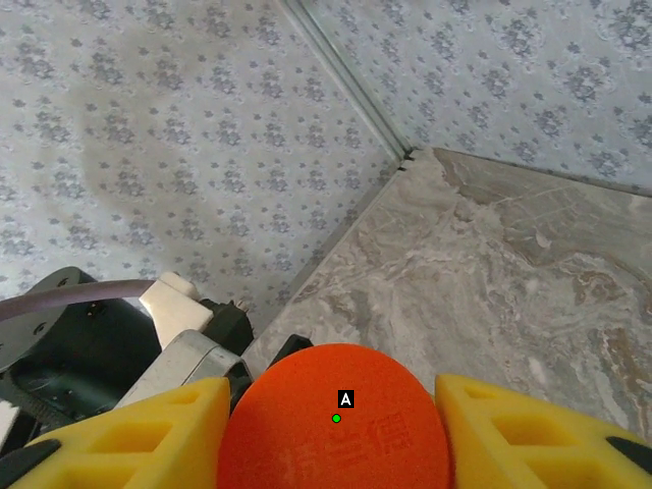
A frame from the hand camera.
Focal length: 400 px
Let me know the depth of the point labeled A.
The point labeled A has a depth from the camera of 8.2cm.
